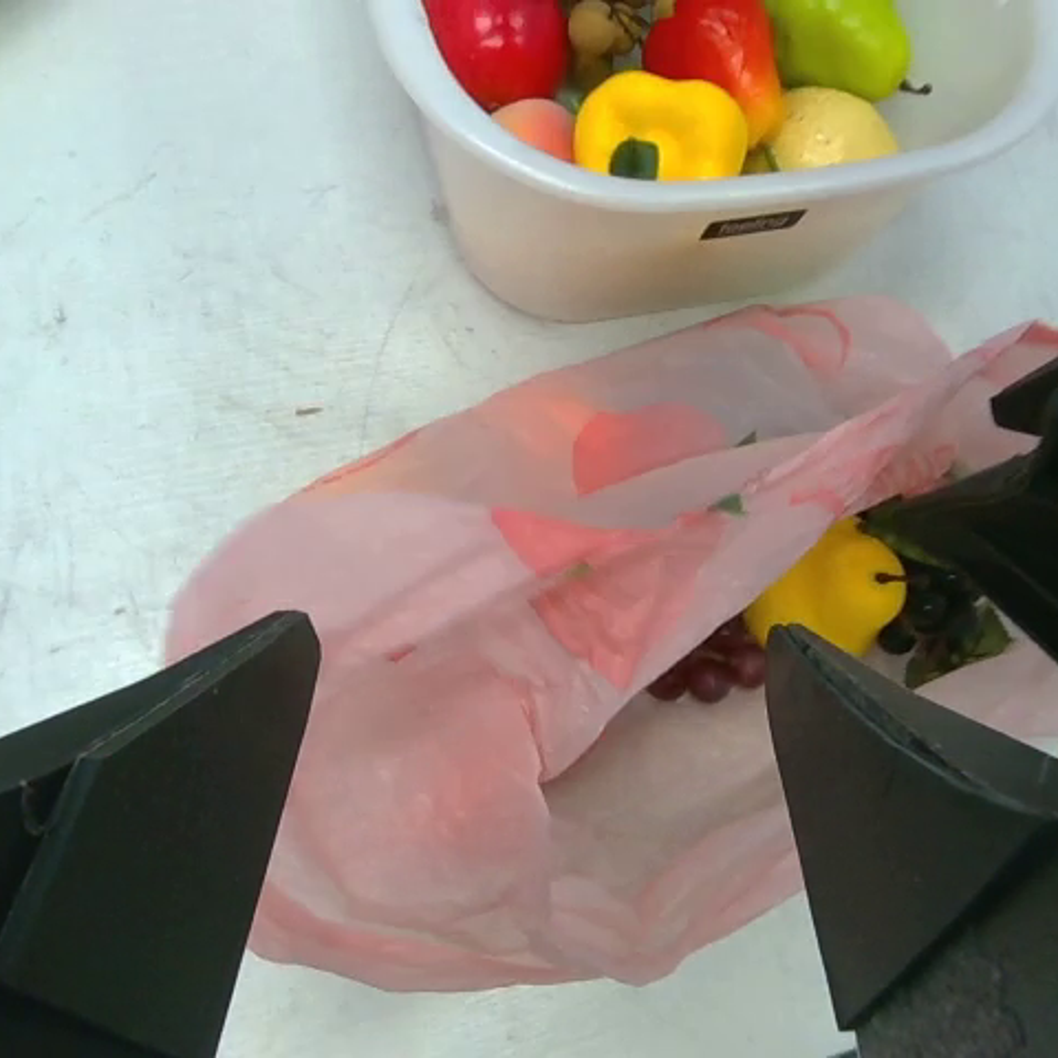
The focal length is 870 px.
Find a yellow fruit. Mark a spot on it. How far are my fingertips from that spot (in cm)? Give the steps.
Where the fingertips would meet: pixel (537, 639), depth ≈ 14.9 cm
Yellow fruit: pixel (832, 126), depth ≈ 40.9 cm
Ahead = object depth - fingertip depth = 40.9 - 14.9 = 26.0 cm
Right of the fingertips ≈ 13.1 cm
Down from the fingertips ≈ -21.3 cm
Total distance = √(ahead² + right² + down²) = √(26.0² + 13.1² + (-21.3)²) = 36.1 cm
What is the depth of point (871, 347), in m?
0.387
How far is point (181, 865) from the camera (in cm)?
10.1
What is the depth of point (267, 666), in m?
0.128
